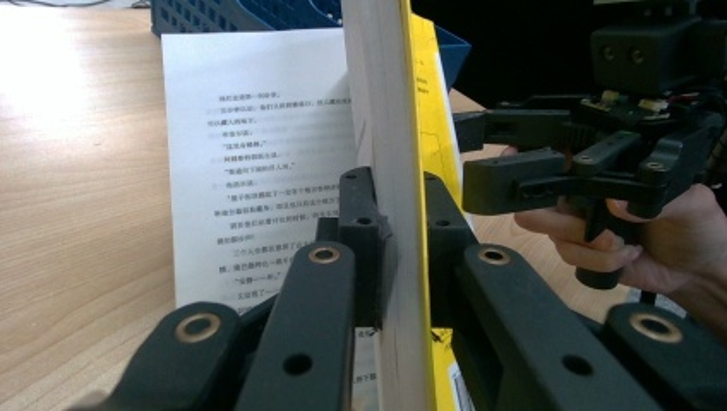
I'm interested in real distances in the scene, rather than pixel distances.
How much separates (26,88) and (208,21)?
15.2cm

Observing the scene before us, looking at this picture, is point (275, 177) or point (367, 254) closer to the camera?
point (367, 254)

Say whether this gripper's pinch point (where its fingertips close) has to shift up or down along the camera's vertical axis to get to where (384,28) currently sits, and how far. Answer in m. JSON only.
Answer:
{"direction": "up", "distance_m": 0.043}

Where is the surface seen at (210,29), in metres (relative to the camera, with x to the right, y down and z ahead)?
(-0.142, -0.163, 0.343)

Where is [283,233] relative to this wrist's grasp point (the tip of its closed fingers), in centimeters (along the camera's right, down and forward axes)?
(-4.5, 1.0, 5.3)

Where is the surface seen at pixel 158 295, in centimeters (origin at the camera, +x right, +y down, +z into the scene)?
(-11.1, 4.9, 20.0)

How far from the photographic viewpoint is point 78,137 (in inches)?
10.47

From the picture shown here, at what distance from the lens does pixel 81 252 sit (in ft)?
0.67

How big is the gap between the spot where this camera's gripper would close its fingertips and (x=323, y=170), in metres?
0.07

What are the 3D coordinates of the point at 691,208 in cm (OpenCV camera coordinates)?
(16.1, 0.1, 18.1)

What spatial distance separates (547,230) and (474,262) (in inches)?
6.83

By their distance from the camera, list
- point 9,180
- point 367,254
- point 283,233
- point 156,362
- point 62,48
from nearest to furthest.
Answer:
point 156,362 → point 367,254 → point 283,233 → point 9,180 → point 62,48

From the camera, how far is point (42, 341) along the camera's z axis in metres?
0.17

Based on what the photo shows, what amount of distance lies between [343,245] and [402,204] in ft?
0.05

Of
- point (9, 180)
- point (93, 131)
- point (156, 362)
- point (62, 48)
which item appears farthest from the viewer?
point (62, 48)

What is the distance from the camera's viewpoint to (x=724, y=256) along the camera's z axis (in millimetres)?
203

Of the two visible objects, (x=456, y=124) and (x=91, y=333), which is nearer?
(x=91, y=333)

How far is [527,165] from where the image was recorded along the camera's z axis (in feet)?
0.48

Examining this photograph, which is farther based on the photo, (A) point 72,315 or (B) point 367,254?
(A) point 72,315

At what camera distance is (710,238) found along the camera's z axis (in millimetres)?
194

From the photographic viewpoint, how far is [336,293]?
6.5cm

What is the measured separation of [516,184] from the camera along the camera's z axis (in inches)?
5.80

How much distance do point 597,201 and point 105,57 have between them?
0.42 metres

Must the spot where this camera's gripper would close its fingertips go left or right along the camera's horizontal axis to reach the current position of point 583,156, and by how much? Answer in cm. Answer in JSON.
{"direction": "right", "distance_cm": 7.9}

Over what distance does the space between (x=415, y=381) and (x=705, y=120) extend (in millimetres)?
175

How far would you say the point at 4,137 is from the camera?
247mm

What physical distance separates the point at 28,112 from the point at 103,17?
7.86 inches
